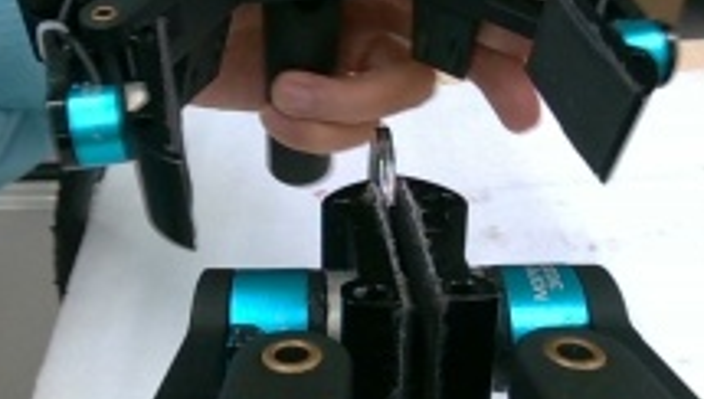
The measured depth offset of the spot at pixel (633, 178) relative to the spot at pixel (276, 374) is 15 inches.
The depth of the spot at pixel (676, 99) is 21 inches.
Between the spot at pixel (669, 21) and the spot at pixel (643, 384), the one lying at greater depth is the spot at pixel (669, 21).
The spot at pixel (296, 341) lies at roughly 3 inches from the camera.
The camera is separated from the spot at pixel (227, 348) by 3 inches.
